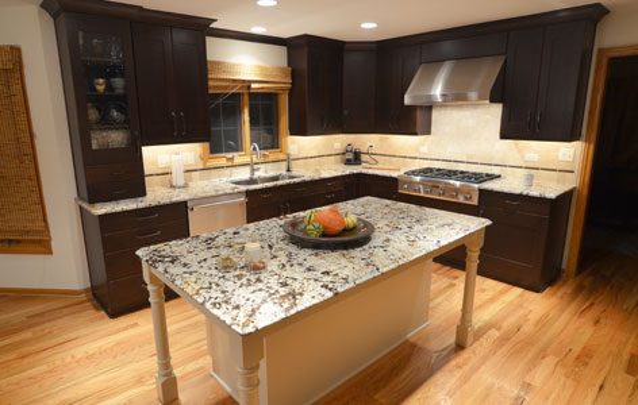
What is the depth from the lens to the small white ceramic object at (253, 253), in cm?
177.5
